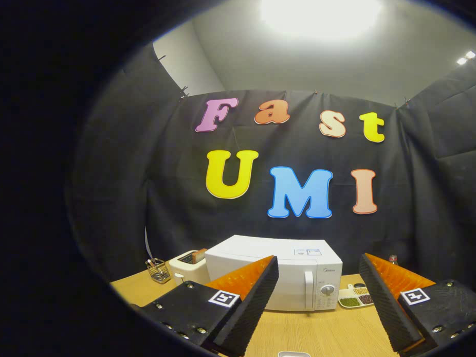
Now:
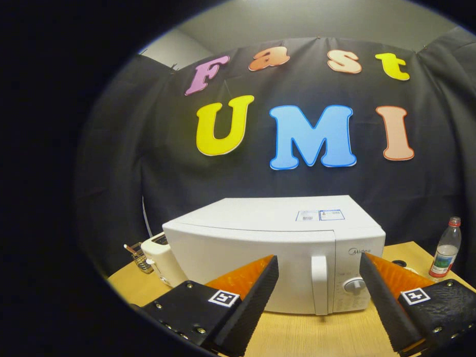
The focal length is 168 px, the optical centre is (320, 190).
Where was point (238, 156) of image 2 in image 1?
[242, 202]
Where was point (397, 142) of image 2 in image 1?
[364, 199]
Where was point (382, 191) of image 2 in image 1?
[350, 236]
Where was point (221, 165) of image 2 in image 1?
[227, 206]
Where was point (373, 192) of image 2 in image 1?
[343, 237]
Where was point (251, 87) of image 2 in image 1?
[255, 142]
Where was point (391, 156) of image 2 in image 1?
[359, 211]
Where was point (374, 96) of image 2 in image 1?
[351, 159]
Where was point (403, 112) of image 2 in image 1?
[372, 174]
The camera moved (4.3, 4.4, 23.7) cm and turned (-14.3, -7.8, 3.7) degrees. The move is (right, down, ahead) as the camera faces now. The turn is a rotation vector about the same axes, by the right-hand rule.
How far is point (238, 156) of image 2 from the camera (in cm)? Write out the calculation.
Match in image 1: (242, 202)
Lens distortion: too large to triangulate
Estimated depth ≈ 62.8 cm
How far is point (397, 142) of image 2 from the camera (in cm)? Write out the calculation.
Match in image 1: (364, 199)
Lens distortion: too large to triangulate
Estimated depth ≈ 63.8 cm
